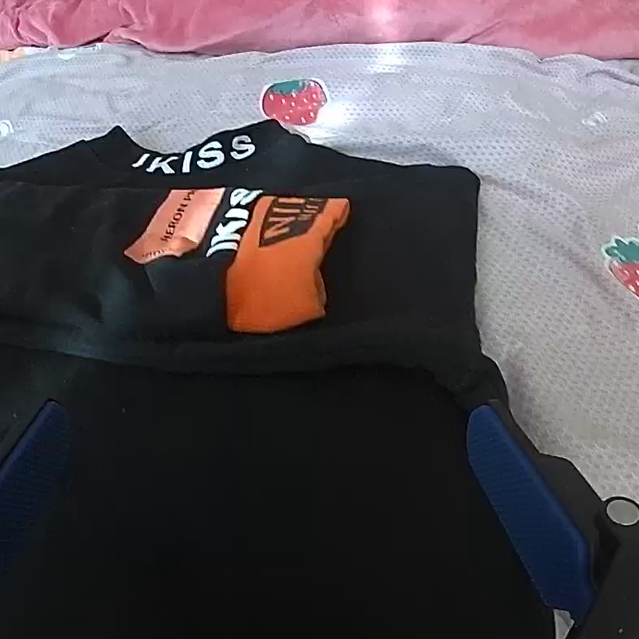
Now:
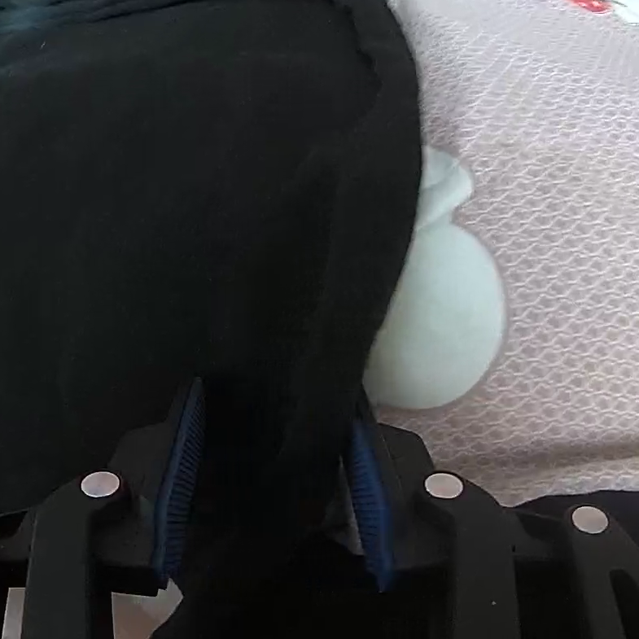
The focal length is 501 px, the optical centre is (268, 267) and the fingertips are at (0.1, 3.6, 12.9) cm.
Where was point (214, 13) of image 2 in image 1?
[327, 417]
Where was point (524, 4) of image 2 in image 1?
[619, 335]
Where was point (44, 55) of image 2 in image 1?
[127, 433]
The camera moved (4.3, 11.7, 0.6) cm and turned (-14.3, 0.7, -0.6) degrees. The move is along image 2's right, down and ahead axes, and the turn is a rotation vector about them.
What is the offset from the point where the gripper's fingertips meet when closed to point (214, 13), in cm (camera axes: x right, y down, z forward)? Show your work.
In image 1: (327, 417)
Lens distortion: too large to triangulate
Estimated depth ≈ 19.2 cm
Right of the camera ≈ -2.3 cm
Down from the camera ≈ -10.8 cm
Offset = (right, down, depth) − fingertips = (-2.3, -10.8, 19.2) − (0.1, 3.6, 12.9) = (-2.4, -14.4, 6.3) cm
If I closed now, would that point be between the fingertips? no
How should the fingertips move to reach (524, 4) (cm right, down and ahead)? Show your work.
In image 1: (619, 335)
Lens distortion: too large to triangulate
Estimated depth ≈ 20.4 cm
Right of the camera ≈ 13.0 cm
Down from the camera ≈ -13.3 cm
Offset = (right, down, depth) − fingertips = (13.0, -13.3, 20.4) − (0.1, 3.6, 12.9) = (12.9, -16.9, 7.5) cm
If I closed now, would that point be between the fingertips? no
